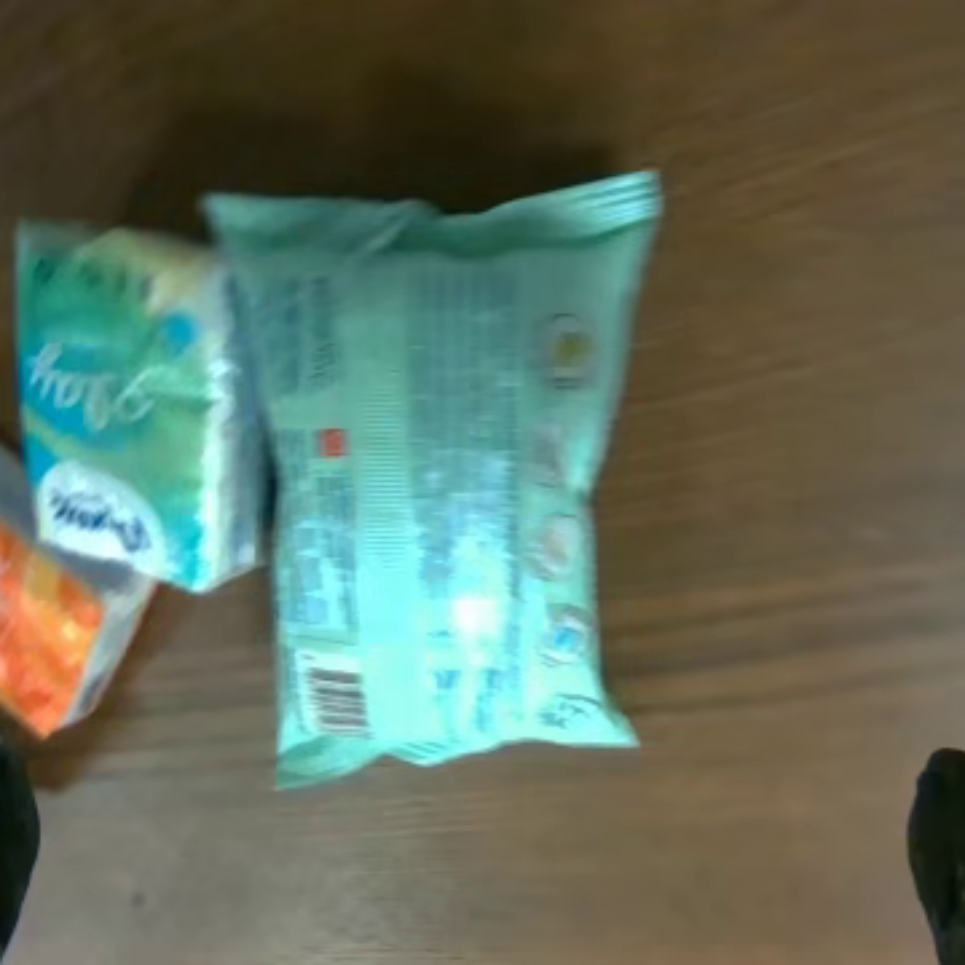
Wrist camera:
The lateral shift required before the jaws line up with the small orange tissue pack is 11 centimetres to the left.
To be level with the small orange tissue pack, the gripper must still advance 11 centimetres.
From the fingertips, the distance to the green packet at <435, 323> comes to 9 centimetres.
